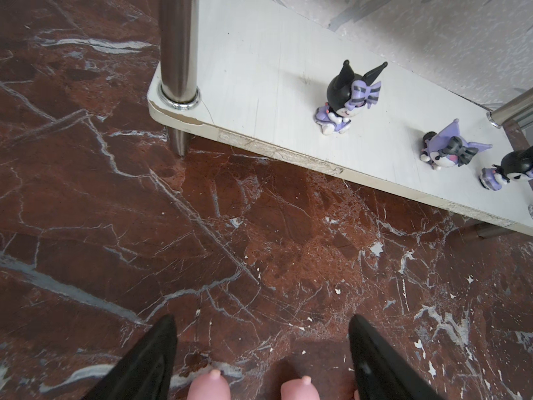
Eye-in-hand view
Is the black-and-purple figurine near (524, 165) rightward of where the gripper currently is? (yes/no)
Yes.
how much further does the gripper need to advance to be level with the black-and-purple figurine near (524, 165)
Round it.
0.17 m.
